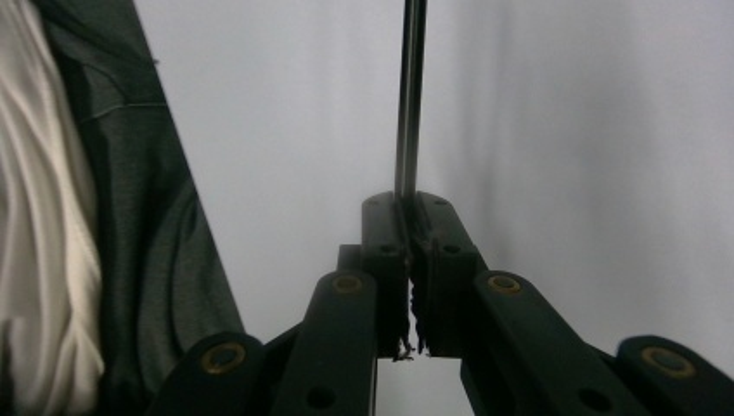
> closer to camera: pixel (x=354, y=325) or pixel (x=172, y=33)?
pixel (x=354, y=325)
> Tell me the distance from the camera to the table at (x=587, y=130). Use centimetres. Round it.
17 cm
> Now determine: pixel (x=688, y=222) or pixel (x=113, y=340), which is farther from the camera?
pixel (x=113, y=340)
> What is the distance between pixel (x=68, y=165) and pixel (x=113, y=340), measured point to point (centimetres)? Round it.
12 cm
